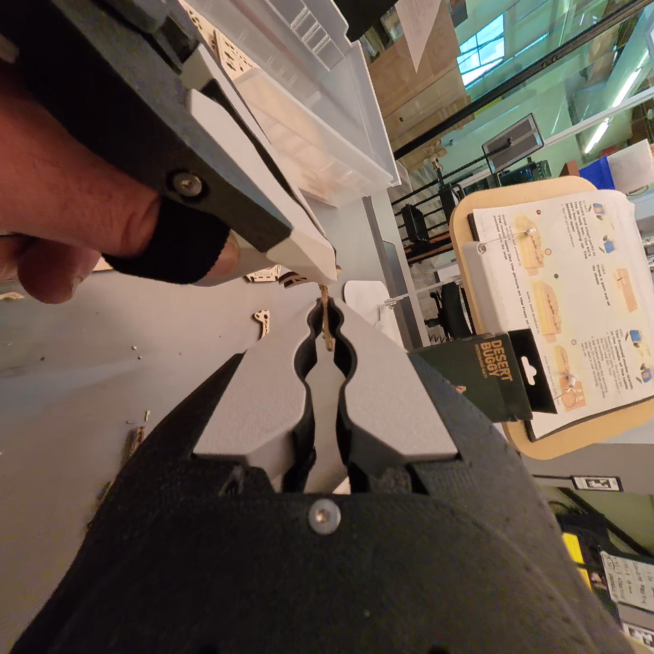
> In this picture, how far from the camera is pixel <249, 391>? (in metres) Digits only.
0.079
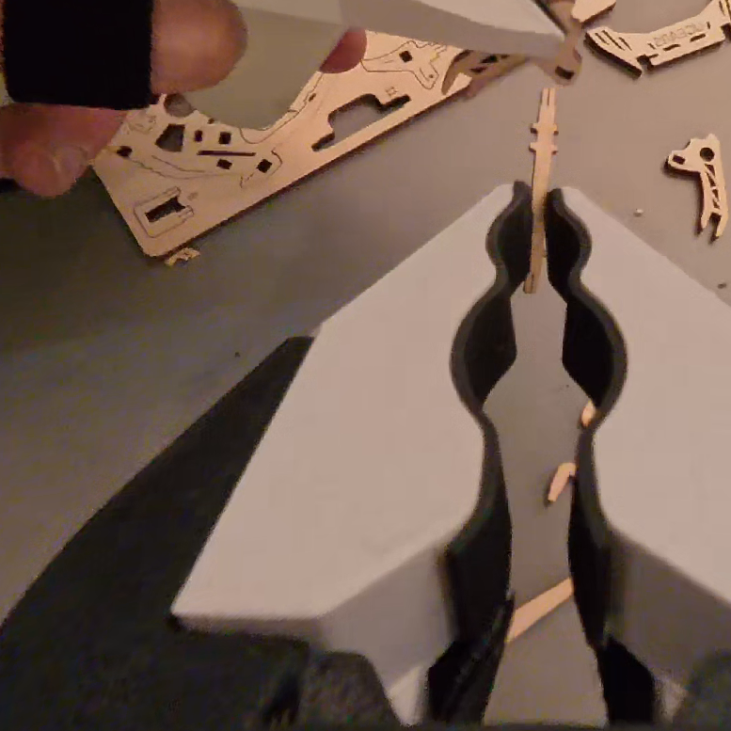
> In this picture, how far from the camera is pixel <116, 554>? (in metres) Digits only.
0.078
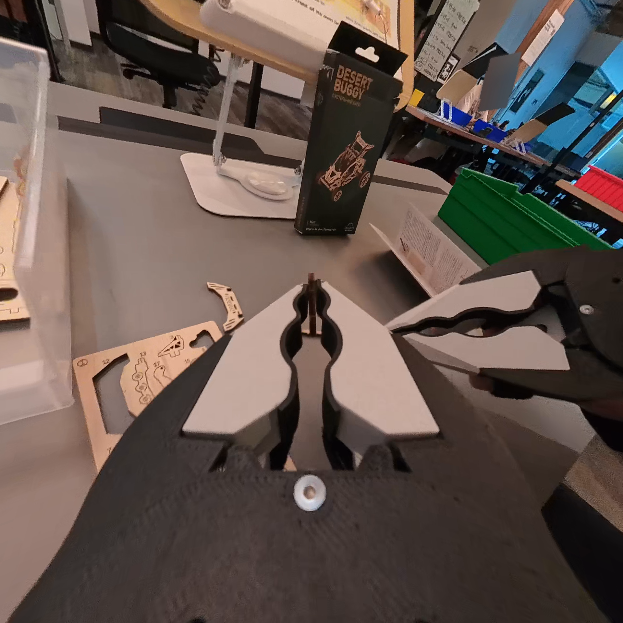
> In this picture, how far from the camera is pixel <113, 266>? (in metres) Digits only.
0.225
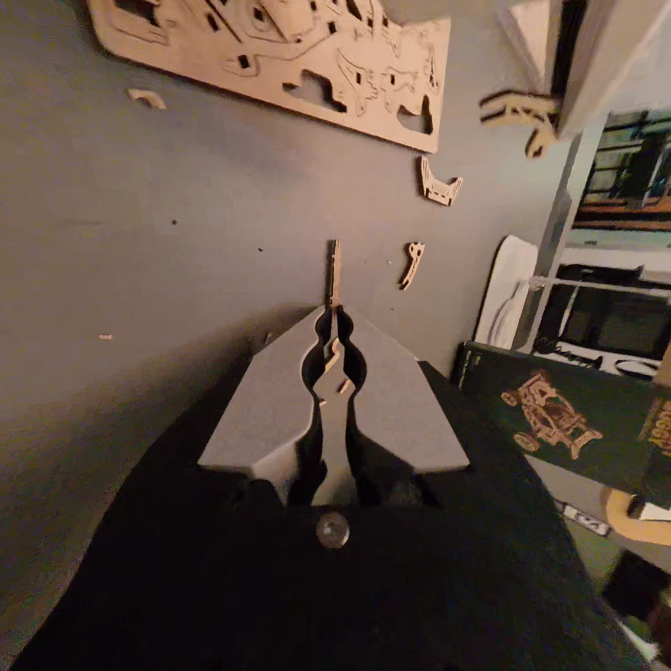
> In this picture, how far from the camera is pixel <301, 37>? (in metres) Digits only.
0.105
